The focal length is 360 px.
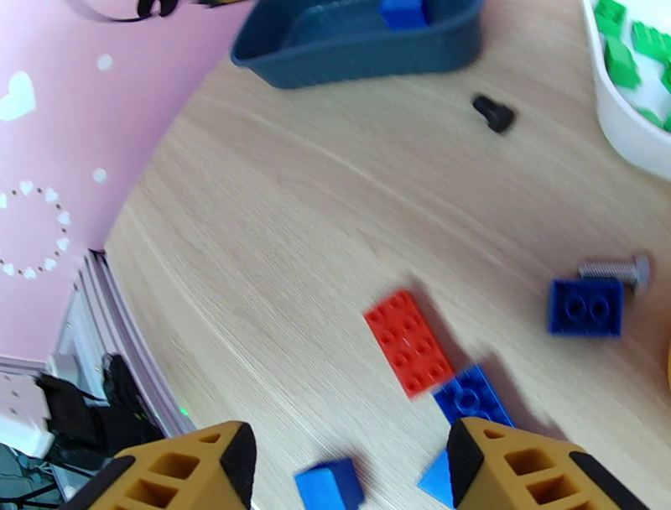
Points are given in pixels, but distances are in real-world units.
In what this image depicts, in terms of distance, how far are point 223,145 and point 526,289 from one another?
1.046 feet

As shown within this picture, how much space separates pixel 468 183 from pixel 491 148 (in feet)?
0.107

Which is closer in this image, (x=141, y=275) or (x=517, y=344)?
(x=517, y=344)

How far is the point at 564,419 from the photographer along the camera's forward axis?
17.1 cm

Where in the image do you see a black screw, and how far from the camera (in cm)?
(493, 113), 21.1 cm

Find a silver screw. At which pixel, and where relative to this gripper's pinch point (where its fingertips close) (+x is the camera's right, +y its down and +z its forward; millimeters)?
(616, 271), offset (160, -45, 72)

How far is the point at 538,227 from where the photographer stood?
20.4 centimetres

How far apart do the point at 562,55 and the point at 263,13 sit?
1.011ft

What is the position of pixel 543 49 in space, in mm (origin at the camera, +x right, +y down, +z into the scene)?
(169, -184, 220)

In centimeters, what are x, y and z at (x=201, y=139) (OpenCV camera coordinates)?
(-16.9, -14.5, 36.8)

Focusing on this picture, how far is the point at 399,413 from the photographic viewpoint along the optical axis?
0.217m

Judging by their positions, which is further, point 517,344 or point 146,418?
point 146,418

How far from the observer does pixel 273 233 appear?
290mm

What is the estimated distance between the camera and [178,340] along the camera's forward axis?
316 mm

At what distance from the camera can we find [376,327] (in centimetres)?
21.8

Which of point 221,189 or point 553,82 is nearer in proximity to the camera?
point 553,82

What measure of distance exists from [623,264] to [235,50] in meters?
0.367

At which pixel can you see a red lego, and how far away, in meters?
(408, 343), 0.207 meters

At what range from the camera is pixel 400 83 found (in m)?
0.270

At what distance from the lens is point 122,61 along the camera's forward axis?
1.122 ft

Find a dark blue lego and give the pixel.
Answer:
(585,307)
